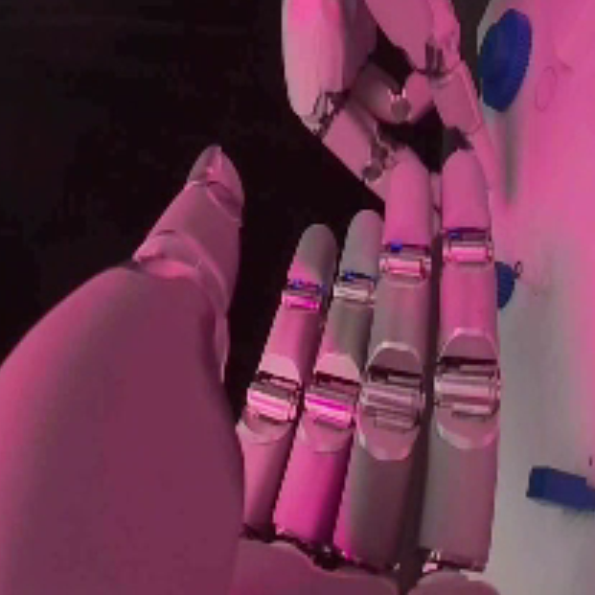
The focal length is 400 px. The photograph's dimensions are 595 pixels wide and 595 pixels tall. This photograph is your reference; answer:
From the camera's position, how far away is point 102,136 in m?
0.691

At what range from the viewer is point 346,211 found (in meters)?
0.682

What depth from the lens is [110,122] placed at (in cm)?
70.0

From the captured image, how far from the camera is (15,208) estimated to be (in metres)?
0.648

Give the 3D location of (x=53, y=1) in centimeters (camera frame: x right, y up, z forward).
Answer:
(-60.6, 65.2, 77.8)

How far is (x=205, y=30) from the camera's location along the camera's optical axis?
757mm

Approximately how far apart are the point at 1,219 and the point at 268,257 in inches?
22.17

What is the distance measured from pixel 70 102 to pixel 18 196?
206 mm

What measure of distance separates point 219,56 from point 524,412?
2.505 feet

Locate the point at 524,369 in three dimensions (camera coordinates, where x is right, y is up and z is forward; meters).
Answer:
(0.121, -0.028, 0.191)

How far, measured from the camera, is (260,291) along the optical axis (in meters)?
0.645

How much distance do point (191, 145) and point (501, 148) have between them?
56.7cm

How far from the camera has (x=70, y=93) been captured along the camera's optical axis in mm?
712

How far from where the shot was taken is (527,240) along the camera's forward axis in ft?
0.659

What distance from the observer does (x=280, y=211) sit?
677 mm

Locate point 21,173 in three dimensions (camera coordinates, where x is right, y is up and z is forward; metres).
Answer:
(-0.572, 0.220, 0.665)

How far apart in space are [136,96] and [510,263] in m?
0.742

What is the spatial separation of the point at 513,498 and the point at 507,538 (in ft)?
0.051
